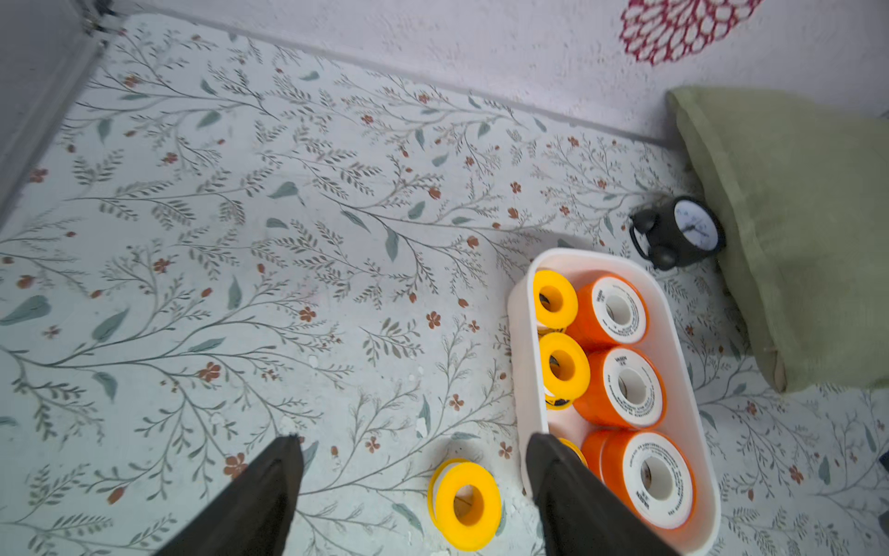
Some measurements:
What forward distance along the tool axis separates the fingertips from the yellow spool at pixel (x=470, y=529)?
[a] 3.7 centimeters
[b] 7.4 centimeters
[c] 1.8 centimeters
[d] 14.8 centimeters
[b]
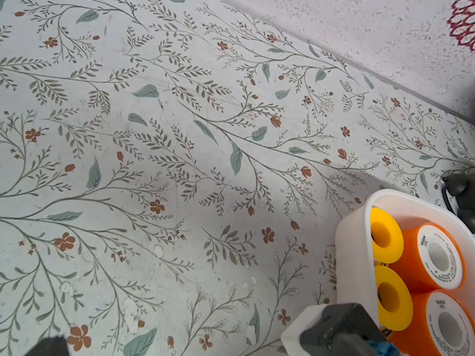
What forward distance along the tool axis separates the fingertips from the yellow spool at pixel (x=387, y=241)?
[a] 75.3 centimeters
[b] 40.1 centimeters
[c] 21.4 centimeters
[c]
